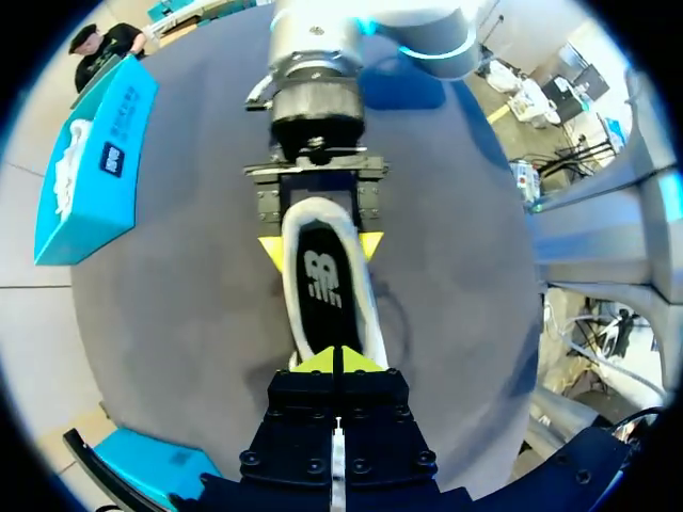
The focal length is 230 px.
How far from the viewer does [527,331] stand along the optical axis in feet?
0.893

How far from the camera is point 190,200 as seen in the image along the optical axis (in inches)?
10.25

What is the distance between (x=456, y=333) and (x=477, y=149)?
28.6cm

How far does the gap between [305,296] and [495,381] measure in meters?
0.336

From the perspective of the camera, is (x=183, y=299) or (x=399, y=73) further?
(x=399, y=73)

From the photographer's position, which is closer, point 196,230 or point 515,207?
point 196,230

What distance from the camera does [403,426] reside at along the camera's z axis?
0.060 meters

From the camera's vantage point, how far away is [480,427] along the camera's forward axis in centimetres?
26.1

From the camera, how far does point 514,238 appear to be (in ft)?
0.913

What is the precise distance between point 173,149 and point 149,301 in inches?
9.65

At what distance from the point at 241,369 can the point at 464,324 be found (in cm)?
30.6

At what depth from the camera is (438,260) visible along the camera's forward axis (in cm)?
27.0

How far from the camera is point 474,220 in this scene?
27.6 centimetres

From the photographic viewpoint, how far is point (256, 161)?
10.52 inches

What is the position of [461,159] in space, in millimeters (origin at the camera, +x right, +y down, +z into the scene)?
(184, -154, 280)

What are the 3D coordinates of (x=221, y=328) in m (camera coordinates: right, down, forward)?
(-0.153, 0.086, 0.254)

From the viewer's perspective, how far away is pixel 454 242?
0.894 ft

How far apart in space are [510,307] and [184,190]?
52.3 centimetres

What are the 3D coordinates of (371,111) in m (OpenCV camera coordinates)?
(0.048, -0.221, 0.278)

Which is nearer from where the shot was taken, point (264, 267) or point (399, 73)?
point (264, 267)

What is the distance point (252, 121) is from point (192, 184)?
127 millimetres
